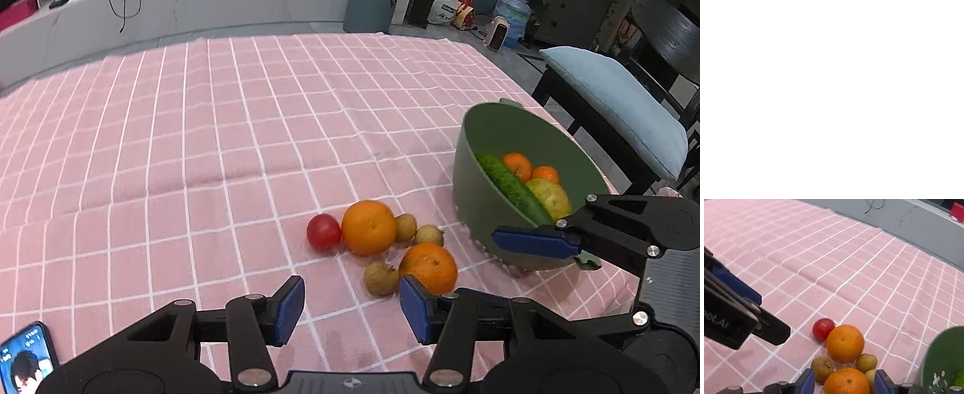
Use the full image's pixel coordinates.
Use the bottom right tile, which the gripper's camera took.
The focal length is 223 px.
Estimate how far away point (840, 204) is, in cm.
163.4
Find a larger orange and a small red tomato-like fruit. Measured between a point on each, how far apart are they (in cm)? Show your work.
Larger orange: at (845, 343), depth ≈ 24.3 cm
Small red tomato-like fruit: at (822, 329), depth ≈ 26.8 cm
Gap in the image plane ≈ 3.0 cm
Depth gap = 26.8 - 24.3 = 2.5 cm
Straight-line distance = sqrt(gap in the image plane^2 + depth gap^2) = sqrt(3.0^2 + 2.5^2) = 3.9 cm
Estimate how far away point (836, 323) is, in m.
0.305
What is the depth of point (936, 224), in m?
1.402
